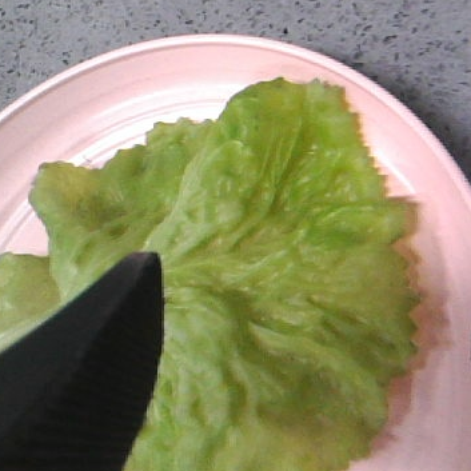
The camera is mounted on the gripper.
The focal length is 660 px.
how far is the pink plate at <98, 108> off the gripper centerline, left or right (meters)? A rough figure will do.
0.08 to the left
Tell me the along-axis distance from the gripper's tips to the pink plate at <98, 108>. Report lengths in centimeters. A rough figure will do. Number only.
11
